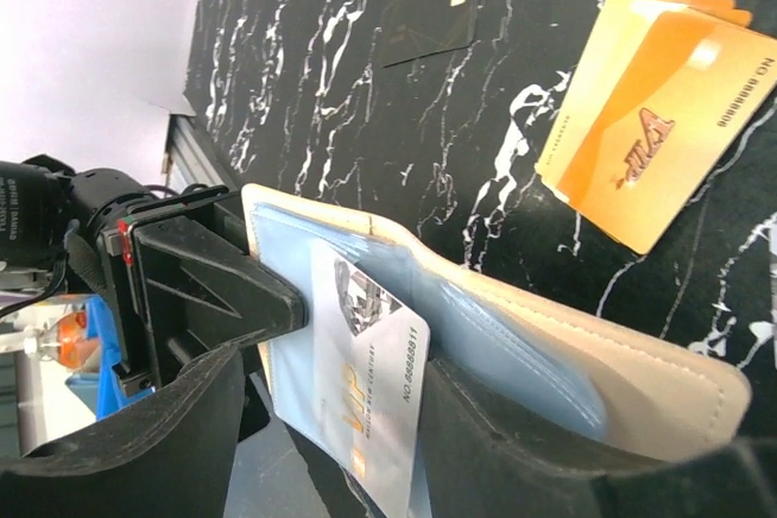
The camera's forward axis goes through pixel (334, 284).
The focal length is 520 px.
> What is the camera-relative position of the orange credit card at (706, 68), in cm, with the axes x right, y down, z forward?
[14.2, -8.2, 19.4]
